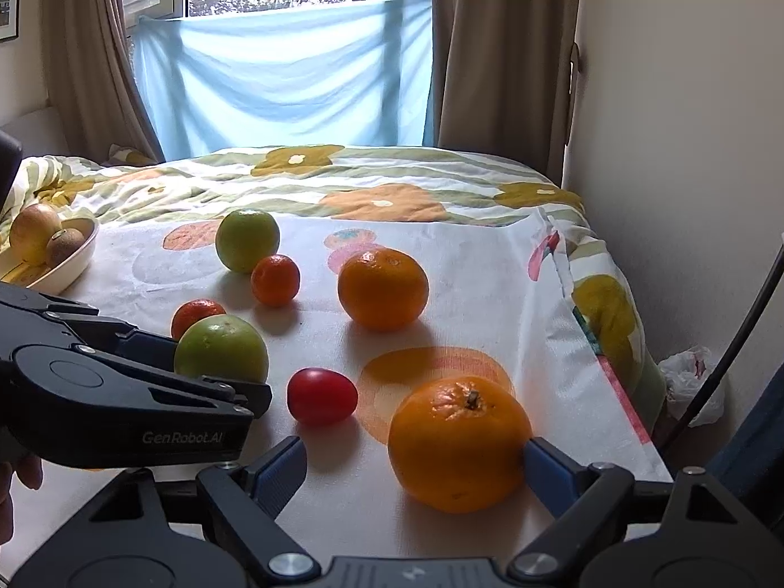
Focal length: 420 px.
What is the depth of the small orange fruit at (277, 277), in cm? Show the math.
Real size ~ 3.7 cm
Edge pixels: (260, 302), (291, 259)
Size in pixels = sqrt((291 - 260)**2 + (302 - 259)**2) = 53 px
Distance from the camera = focal length * real size / size in pixels = 420 * 3.7 / 53 = 29.3 cm
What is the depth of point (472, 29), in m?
1.10
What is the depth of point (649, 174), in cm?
82.4
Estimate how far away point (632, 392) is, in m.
0.58
